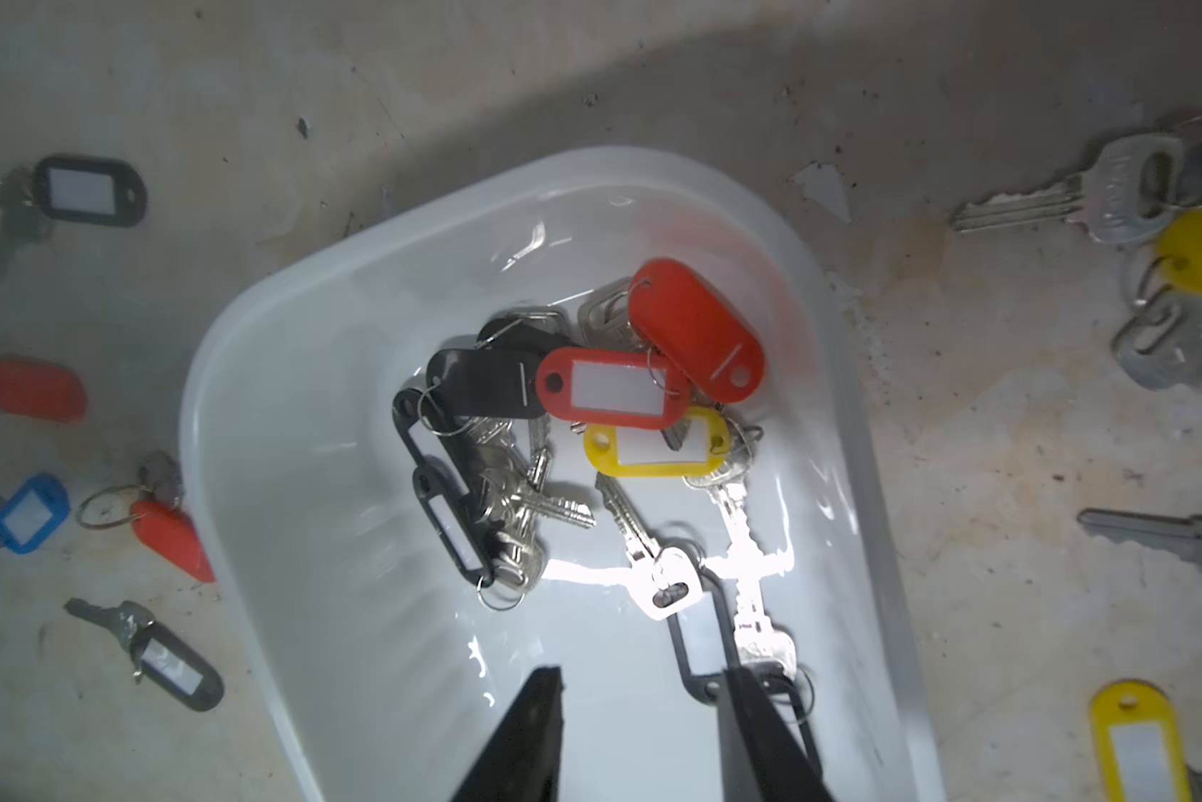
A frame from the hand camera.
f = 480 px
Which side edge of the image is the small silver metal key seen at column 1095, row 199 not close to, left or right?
left
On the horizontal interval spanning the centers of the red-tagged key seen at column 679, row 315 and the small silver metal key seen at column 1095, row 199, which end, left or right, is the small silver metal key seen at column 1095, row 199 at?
right
